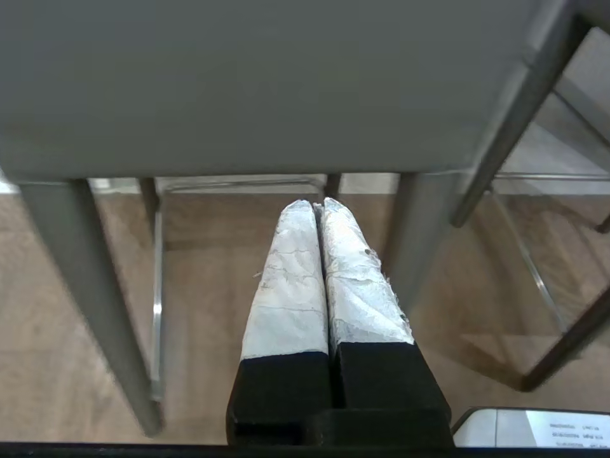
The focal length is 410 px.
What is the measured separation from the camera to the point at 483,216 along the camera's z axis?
1.08 m

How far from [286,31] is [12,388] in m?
0.78

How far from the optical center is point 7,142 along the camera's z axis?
27.3 centimetres

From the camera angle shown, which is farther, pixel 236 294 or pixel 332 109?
pixel 236 294

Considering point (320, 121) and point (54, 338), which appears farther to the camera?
point (54, 338)

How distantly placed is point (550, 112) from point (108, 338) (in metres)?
1.55

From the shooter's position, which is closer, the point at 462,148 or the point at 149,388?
the point at 462,148

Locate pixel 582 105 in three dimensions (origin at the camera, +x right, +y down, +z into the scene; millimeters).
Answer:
(934, -414, 1435)

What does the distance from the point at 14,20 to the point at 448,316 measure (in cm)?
85.6

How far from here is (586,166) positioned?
4.126 feet

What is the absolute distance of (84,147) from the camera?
287mm

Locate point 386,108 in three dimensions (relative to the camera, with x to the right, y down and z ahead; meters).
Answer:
(0.058, -0.086, 0.298)

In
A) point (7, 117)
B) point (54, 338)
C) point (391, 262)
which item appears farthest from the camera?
point (54, 338)

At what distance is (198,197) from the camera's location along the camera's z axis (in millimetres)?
1040

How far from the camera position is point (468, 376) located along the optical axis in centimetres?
78.8

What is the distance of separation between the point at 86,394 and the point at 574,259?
1093 millimetres

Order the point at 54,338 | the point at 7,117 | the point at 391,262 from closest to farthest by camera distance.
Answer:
1. the point at 7,117
2. the point at 391,262
3. the point at 54,338

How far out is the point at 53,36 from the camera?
0.23 metres

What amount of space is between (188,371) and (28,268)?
44.0 cm

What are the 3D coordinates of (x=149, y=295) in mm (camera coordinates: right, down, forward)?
(-327, 140, 840)

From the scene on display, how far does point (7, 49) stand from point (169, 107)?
97mm

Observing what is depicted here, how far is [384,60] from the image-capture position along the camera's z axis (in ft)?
0.89

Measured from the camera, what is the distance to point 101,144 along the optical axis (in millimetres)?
287
